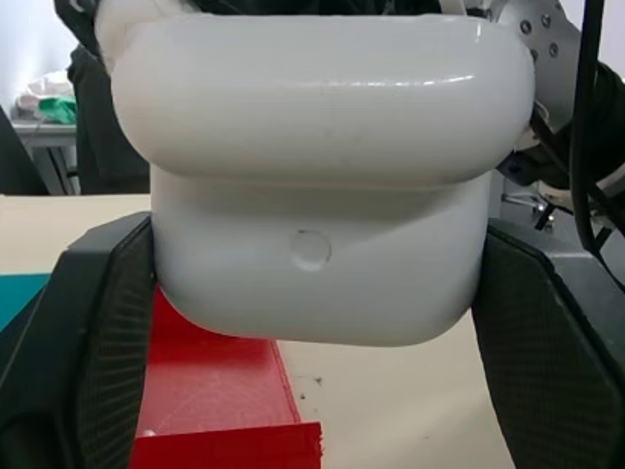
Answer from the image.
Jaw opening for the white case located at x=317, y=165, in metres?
0.052 m
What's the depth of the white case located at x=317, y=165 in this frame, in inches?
3.0 in
